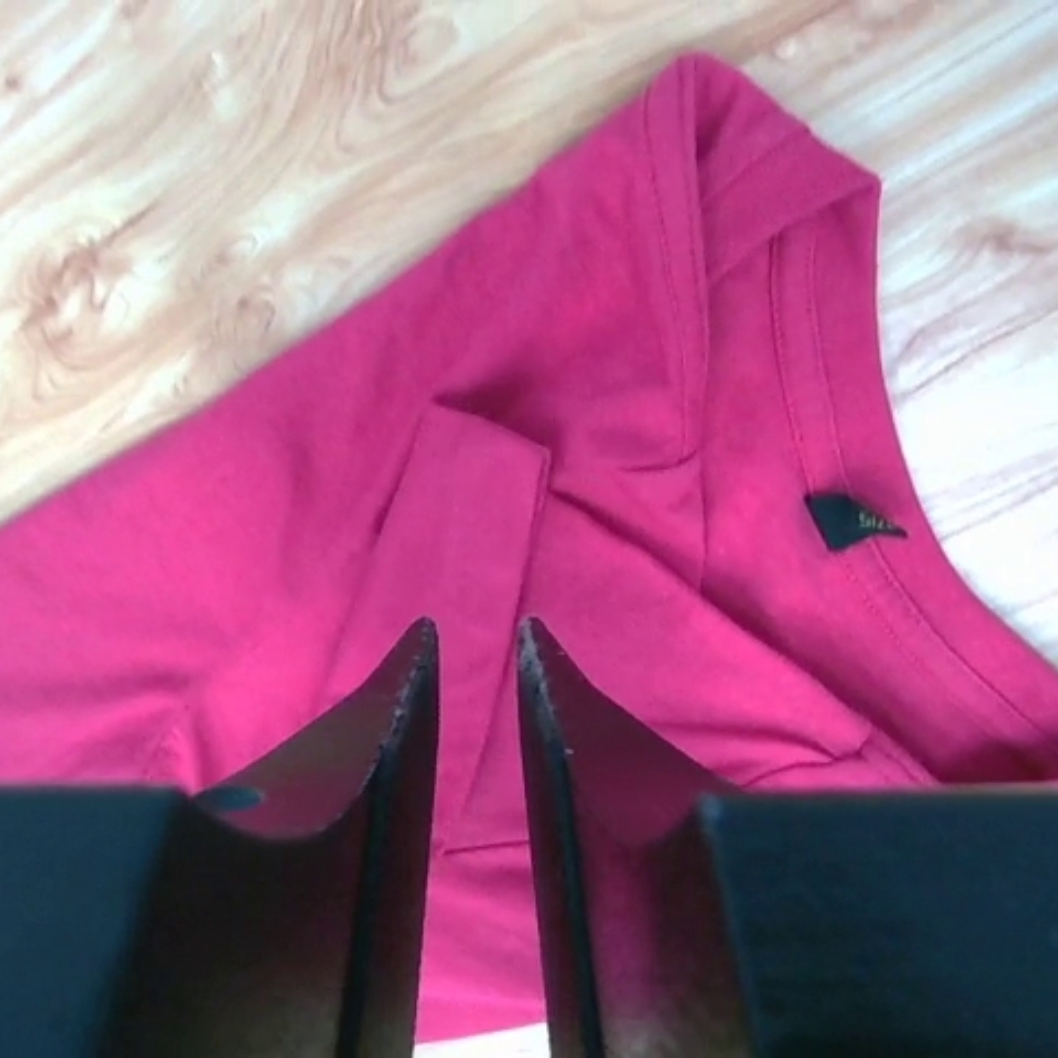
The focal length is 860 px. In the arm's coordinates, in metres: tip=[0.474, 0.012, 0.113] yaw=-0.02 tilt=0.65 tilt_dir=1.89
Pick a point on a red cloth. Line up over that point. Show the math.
Red cloth: pixel (578, 419)
Going straight down, the gripper lands at: (559, 520)
Gap right in the picture ≈ 0.005 m
Gap up in the picture ≈ 0.028 m
Picture right, in the arm's axes = (cos(yaw), sin(yaw)) = (cos(-0.02), sin(-0.02)) = (1.000, -0.020)
Picture up, in the arm's axes = (-sin(yaw), cos(yaw)) = (0.020, 1.000)
Move = gap right × picture right + gap up × picture up = 0.005 × (1.000, -0.020) + 0.028 × (0.020, 1.000) = (0.006, 0.028) m
New position = tip + move = (0.474, 0.012) + (0.006, 0.028) = (0.480, 0.040) m
Distance to move = √(0.006² + 0.028²) = 0.029 m
Lined up already (within 0.02 m)? 0.029 ≥ 0.02, so no
